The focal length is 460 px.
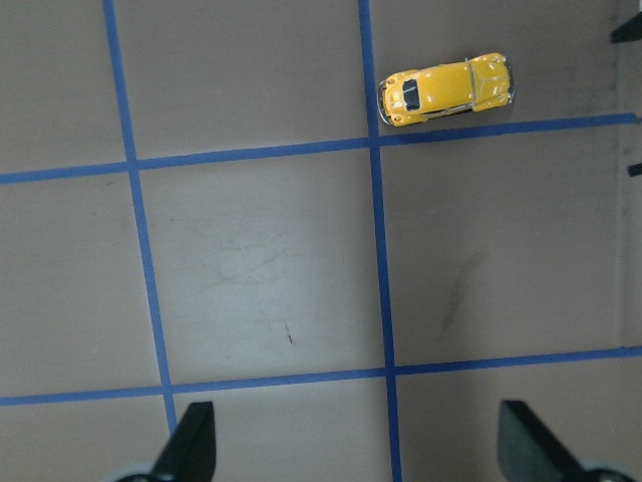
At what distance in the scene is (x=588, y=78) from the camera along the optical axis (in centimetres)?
44.3

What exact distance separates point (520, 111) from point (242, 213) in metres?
0.291

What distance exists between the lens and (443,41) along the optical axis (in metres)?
0.442

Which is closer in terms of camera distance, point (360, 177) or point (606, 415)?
point (360, 177)

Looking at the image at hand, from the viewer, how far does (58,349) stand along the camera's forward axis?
0.499 metres

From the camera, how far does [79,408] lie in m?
0.511

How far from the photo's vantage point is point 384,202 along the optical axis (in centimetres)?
46.7

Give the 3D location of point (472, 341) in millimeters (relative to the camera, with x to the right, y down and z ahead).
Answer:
(156, 107, 490)

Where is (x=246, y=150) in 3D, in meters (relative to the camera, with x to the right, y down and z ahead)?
(-0.078, -0.090, 0.460)

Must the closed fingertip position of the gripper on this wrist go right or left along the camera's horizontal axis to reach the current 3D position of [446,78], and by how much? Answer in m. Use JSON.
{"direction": "right", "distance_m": 0.096}

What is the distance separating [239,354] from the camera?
498 mm

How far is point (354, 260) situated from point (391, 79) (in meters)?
0.179

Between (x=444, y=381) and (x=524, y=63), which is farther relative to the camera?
(x=444, y=381)

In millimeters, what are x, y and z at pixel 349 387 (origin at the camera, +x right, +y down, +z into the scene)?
(26, 158, 501)

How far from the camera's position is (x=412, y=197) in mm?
466

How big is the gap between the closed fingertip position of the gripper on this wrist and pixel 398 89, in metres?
0.328

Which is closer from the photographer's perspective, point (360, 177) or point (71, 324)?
point (360, 177)

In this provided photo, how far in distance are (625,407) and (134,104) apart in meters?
0.602

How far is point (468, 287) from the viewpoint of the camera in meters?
0.480

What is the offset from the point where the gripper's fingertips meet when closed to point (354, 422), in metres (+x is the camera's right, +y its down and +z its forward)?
(0.020, 0.141, 0.348)

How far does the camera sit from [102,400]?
509 mm

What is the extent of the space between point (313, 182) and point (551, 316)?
11.18 inches

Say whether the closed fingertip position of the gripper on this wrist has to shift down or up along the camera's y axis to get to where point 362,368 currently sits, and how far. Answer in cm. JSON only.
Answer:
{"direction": "down", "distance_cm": 7.8}

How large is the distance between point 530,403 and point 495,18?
39.5 centimetres

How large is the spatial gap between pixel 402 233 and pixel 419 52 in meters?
0.175
